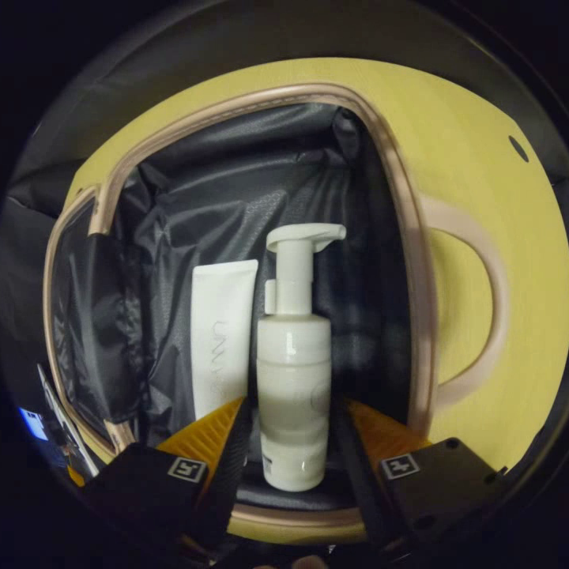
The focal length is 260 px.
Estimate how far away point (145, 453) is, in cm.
7.0
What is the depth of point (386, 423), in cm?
10.0
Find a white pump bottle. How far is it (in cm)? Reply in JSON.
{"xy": [293, 379], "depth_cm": 11.4}
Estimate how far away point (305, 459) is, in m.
0.116
